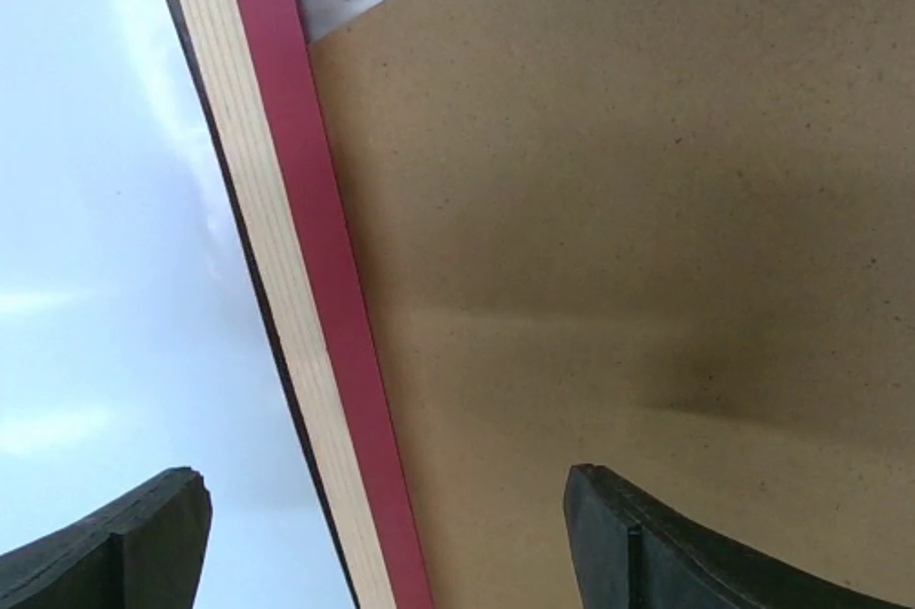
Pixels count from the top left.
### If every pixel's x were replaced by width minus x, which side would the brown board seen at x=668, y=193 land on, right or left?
Left

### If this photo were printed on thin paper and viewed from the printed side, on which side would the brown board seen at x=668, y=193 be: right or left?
Right

